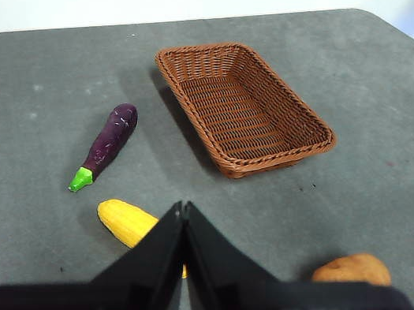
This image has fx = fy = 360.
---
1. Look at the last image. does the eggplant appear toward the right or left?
left
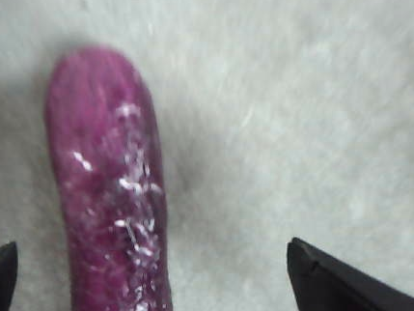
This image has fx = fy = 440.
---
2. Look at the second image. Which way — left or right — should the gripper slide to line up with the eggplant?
left
